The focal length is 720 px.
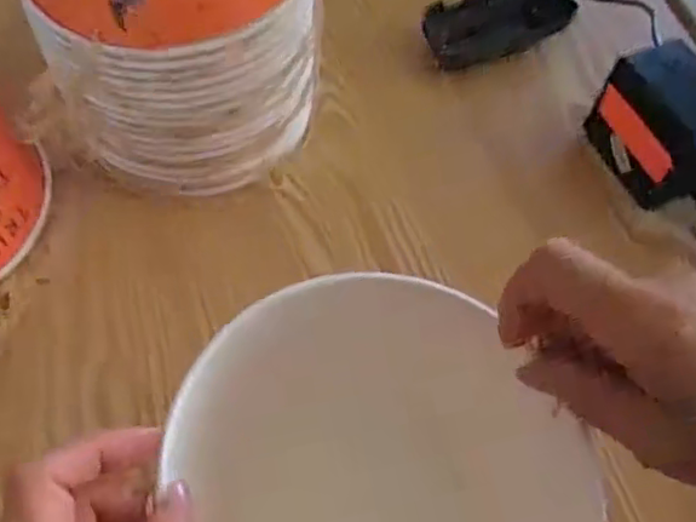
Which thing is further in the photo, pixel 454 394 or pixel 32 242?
pixel 32 242

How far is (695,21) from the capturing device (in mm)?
556

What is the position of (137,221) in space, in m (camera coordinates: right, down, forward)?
(-0.135, -0.026, 0.460)

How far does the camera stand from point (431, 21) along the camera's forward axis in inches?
21.10

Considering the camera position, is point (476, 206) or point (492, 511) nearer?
point (492, 511)

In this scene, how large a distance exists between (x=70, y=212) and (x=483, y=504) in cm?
30.7

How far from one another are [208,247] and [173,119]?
0.090 m

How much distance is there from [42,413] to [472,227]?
284mm

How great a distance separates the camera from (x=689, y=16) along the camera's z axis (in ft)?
1.845

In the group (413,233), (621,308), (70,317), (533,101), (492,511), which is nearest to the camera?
(621,308)

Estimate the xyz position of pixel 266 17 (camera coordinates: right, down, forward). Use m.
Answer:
(-0.042, -0.124, 0.375)

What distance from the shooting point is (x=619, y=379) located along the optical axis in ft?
0.795

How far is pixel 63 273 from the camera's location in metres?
0.436

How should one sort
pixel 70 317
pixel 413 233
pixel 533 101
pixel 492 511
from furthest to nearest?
1. pixel 533 101
2. pixel 413 233
3. pixel 70 317
4. pixel 492 511

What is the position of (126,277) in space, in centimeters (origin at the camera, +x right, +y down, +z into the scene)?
(-13.7, 1.0, 44.2)

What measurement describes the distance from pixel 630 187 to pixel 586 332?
0.275 meters

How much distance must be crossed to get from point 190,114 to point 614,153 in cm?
27.9

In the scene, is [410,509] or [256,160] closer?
[410,509]

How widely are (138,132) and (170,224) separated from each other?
7.5 centimetres

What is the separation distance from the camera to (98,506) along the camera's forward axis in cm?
25.0

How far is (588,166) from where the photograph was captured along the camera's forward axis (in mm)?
499

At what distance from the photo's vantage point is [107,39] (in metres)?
0.351

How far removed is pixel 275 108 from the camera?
428 millimetres
